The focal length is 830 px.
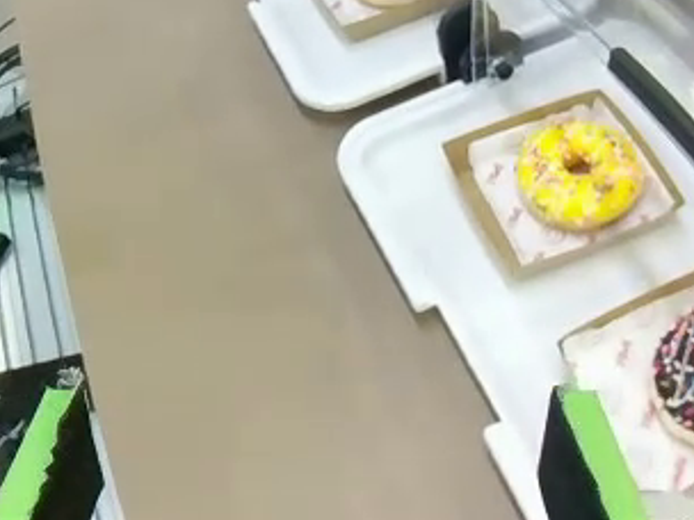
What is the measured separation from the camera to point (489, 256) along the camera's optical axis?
1.973ft

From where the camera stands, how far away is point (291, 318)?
23.98 inches

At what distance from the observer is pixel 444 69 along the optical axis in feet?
2.25

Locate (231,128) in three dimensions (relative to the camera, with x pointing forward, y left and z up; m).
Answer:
(0.725, 0.102, 0.116)

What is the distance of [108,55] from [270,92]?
19.9 centimetres

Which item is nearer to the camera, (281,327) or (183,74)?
(281,327)

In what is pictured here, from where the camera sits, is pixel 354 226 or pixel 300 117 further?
pixel 300 117

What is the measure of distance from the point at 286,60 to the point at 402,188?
6.94 inches

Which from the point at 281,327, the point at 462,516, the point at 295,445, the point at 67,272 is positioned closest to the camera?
the point at 462,516

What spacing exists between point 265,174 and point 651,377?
35.2 centimetres

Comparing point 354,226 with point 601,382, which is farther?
point 354,226

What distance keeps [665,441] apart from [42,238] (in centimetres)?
67.5

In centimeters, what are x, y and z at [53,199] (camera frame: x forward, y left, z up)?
(71.2, 26.2, 5.2)

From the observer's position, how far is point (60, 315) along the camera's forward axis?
0.82 m

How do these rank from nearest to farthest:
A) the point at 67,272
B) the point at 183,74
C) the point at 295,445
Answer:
the point at 295,445 → the point at 67,272 → the point at 183,74

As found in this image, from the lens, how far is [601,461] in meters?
0.12

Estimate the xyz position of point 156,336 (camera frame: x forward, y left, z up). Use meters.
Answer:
(0.617, 0.143, -0.059)

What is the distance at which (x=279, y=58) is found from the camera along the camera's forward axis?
0.73 meters

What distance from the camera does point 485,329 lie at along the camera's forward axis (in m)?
0.57

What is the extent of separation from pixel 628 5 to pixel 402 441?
0.31 metres

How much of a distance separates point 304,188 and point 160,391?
0.664 ft

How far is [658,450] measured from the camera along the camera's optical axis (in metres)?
0.49

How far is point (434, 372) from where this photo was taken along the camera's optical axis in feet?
1.86
